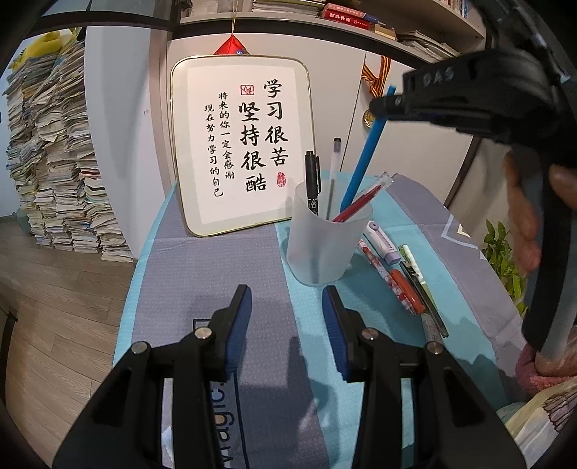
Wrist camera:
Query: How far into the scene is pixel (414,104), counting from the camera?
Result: I'd say 9.3 cm.
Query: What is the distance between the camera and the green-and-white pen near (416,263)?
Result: Approximately 27.6 cm.
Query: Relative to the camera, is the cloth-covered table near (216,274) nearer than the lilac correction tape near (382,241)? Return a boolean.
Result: True
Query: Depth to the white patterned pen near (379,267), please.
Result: Somewhere near 26.4 cm.
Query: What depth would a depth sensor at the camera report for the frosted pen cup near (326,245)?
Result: Roughly 19.9 cm from the viewpoint.
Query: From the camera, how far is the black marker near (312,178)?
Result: That's 20.4 cm.
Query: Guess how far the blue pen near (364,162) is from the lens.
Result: Maybe 18.8 cm.
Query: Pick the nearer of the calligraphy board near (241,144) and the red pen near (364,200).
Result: Closer: the red pen
